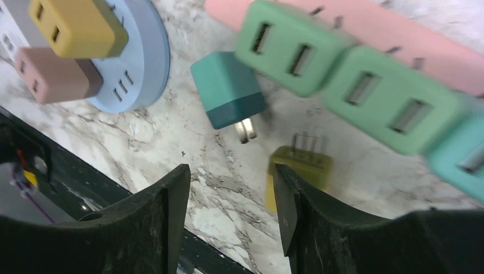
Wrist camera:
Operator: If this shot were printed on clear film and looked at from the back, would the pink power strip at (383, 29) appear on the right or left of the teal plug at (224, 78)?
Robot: left
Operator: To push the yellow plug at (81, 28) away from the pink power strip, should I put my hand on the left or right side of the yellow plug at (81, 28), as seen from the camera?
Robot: right
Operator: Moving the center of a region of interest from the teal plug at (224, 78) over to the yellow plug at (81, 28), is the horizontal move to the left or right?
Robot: left
